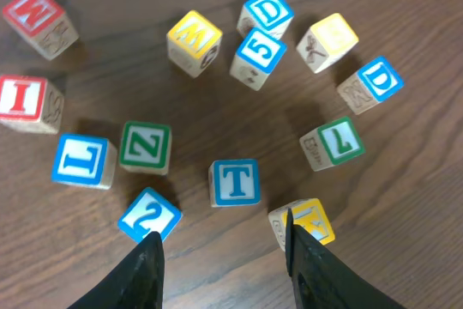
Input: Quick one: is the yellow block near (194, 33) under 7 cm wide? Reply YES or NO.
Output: YES.
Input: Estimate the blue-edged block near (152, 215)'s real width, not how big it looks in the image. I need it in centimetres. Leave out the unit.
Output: 2.9
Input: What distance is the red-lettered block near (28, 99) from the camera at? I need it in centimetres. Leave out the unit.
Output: 17.7
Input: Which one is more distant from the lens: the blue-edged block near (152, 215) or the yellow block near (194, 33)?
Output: yellow block
